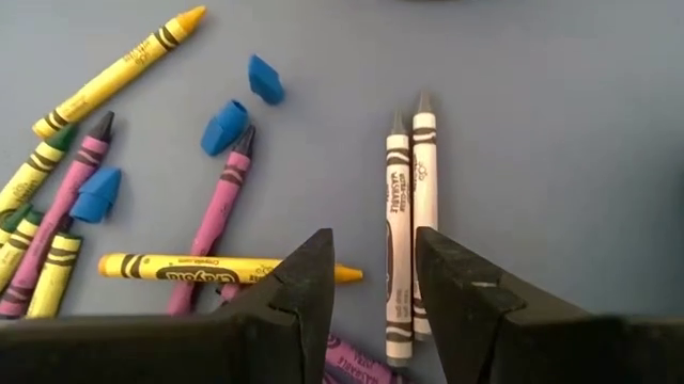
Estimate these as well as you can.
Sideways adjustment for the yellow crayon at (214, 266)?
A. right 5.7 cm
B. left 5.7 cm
B
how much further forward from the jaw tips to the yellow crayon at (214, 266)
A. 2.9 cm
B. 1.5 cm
B
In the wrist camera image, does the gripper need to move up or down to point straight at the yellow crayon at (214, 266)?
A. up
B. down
B
